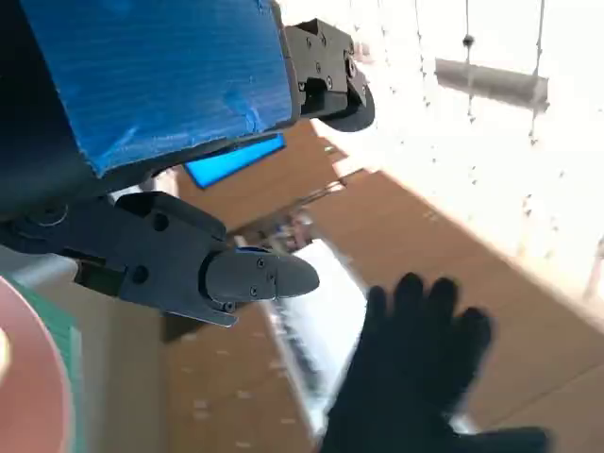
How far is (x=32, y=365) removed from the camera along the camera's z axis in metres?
0.295

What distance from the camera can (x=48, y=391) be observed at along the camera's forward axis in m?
0.292

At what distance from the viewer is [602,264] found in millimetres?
2582

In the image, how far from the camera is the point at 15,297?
29.0 centimetres

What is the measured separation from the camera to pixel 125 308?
2.454 m

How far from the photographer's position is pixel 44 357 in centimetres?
30.1

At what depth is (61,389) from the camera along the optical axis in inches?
11.59

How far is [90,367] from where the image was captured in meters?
1.776

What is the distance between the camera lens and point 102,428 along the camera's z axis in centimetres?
166.0
